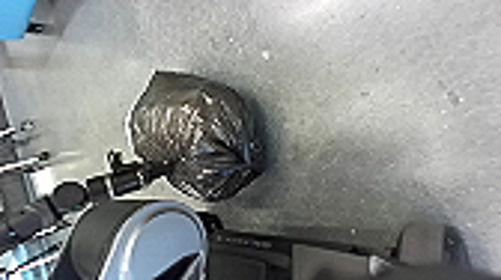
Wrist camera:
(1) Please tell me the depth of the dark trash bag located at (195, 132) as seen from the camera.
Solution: 0.517 meters
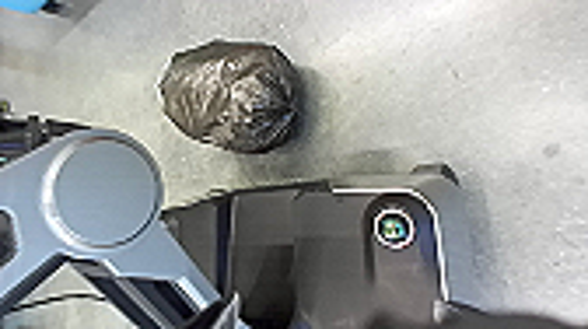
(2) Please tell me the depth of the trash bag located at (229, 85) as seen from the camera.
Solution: 0.682 meters
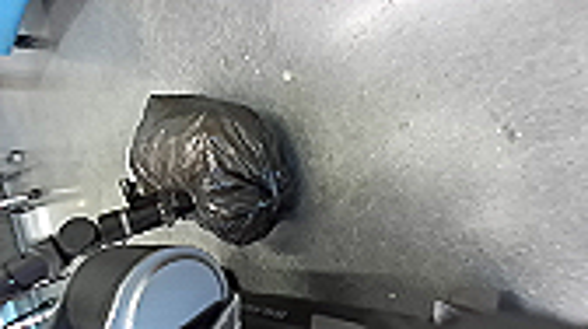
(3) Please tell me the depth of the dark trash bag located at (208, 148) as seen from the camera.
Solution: 0.492 meters
